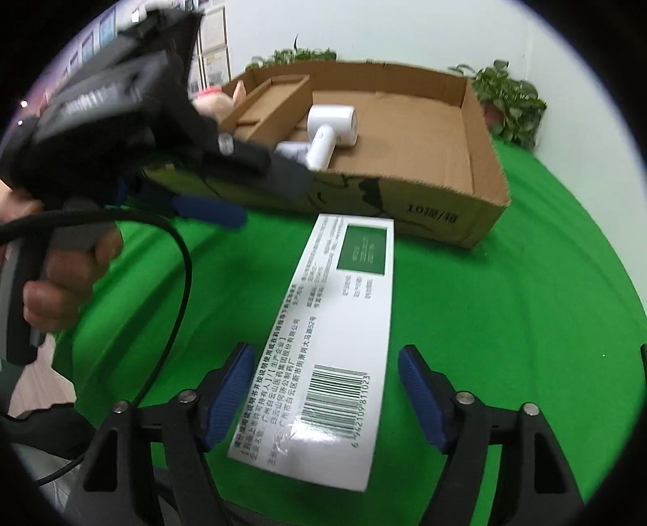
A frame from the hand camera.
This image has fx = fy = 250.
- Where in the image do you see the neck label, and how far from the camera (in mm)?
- I can't answer that: there isn't a neck label in the photo.
- Find the distance between the pink plush pig and the camera. Measure in mm.
- Around 241 mm.
- I need to know if the spot at pixel 396,298 is closer than 91 mm to the camera.
- No.
- Determine whether the barcode or the spot at pixel 369,204 is closer to the camera.
- The barcode.
